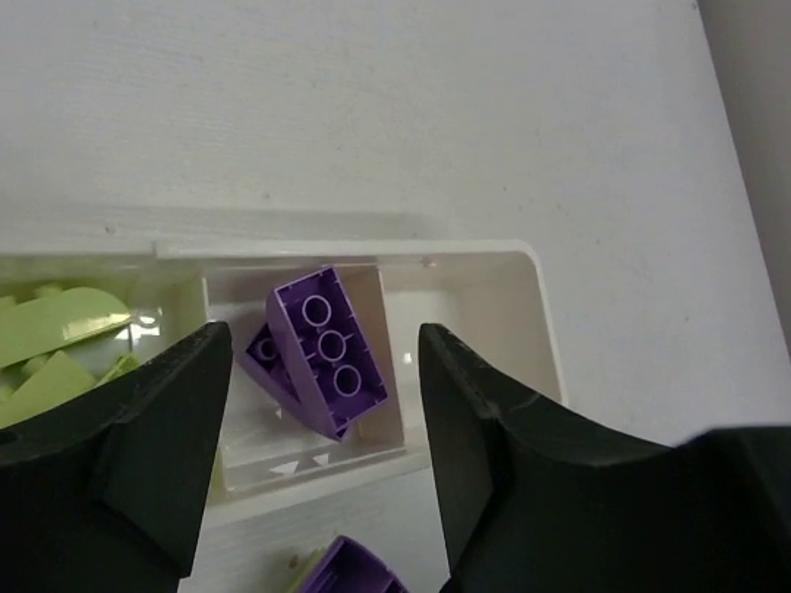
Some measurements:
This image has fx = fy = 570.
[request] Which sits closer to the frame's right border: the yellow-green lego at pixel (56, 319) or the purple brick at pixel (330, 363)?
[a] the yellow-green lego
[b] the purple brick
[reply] b
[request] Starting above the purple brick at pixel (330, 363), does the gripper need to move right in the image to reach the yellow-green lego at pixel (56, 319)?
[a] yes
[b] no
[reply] b
